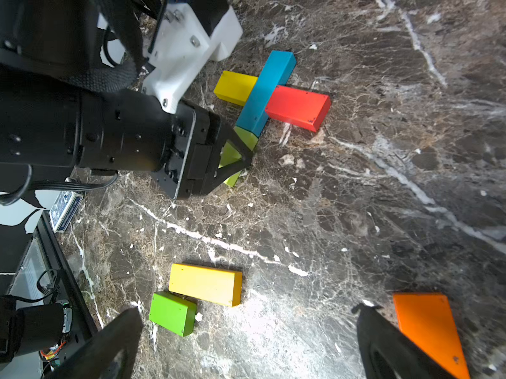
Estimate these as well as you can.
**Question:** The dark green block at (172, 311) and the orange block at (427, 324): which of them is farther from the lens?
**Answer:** dark green block

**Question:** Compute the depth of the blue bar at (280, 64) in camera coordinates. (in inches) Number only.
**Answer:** 9.3

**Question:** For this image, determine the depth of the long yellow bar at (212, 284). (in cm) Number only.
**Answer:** 22.1

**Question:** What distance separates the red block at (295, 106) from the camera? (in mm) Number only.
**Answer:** 215

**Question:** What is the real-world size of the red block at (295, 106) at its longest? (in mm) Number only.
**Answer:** 62

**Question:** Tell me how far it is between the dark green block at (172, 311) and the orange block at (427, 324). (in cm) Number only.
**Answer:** 22.9

